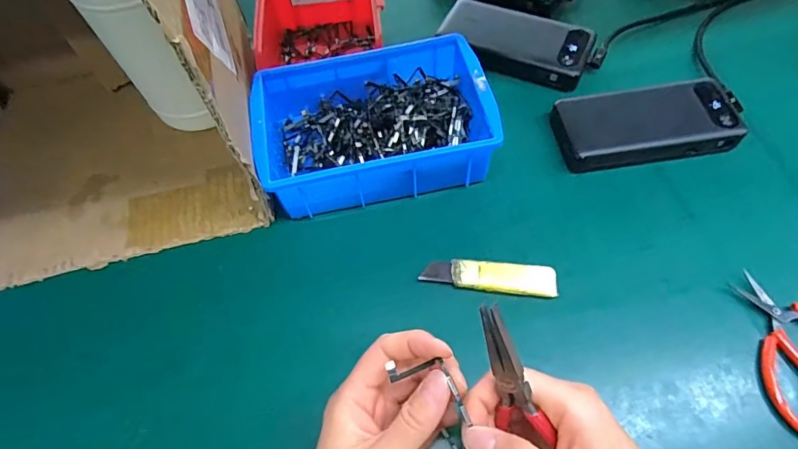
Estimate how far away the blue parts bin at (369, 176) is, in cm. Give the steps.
Opposite edges: (251, 149), (497, 103)
Actual span across the line of sight ≈ 22.8 cm
Span in the image = √((497 - 251)² + (149 - 103)²) = 250 px
Focal length ≈ 470 px
Distance = focal length · actual span / span in the image = 470 · 22.8 / 250 = 42.9 cm
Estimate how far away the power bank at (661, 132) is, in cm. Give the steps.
Opposite edges: (555, 138), (739, 112)
Actual span across the line of sight ≈ 17.0 cm
Span in the image = √((739 - 555)² + (138 - 112)²) = 186 px
Distance = focal length · actual span / span in the image = 470 · 17.0 / 186 = 43.0 cm
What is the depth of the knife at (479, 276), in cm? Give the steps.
Opposite edges: (424, 269), (557, 283)
Actual span across the line of sight ≈ 10.7 cm
Span in the image = √((557 - 424)² + (283 - 269)²) = 134 px
Distance = focal length · actual span / span in the image = 470 · 10.7 / 134 = 37.5 cm
